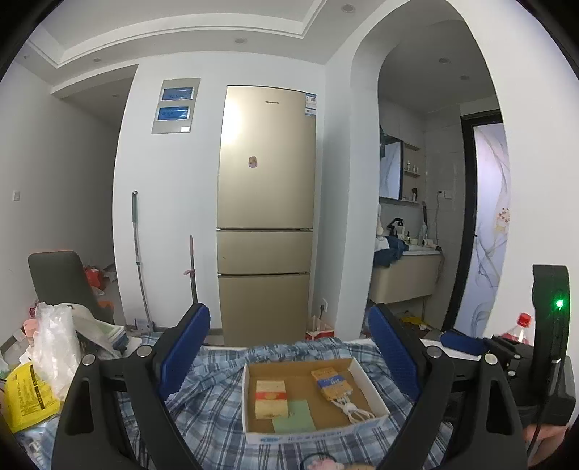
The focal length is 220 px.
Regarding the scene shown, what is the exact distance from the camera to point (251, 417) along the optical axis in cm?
30.1

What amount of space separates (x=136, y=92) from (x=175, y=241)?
1355mm

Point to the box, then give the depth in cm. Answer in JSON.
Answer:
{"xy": [363, 377], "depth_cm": 38.2}

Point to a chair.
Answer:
[62, 282]

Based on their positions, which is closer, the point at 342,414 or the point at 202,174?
the point at 342,414

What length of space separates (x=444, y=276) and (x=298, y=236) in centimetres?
162.1

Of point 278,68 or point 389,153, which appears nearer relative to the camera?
point 278,68

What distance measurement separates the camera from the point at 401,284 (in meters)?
1.563

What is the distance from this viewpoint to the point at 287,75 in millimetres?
1504

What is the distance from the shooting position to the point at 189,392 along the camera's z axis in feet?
1.032

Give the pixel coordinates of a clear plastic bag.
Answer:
[58, 347]

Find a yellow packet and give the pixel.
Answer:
[25,394]

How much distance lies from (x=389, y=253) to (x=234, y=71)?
188.0 cm

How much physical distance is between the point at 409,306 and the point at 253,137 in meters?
2.355

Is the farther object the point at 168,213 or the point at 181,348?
the point at 168,213

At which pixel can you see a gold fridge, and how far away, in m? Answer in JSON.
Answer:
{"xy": [266, 217], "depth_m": 1.167}

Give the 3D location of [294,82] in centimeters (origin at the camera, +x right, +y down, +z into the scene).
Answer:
(4.2, -137.5, 153.5)

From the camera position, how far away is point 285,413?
296mm

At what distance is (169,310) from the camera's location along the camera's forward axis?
1594 millimetres

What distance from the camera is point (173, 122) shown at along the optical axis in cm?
135.5

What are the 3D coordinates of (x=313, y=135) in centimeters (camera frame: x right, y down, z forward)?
(13.4, -61.1, 114.9)

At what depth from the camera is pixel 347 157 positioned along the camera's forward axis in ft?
4.423
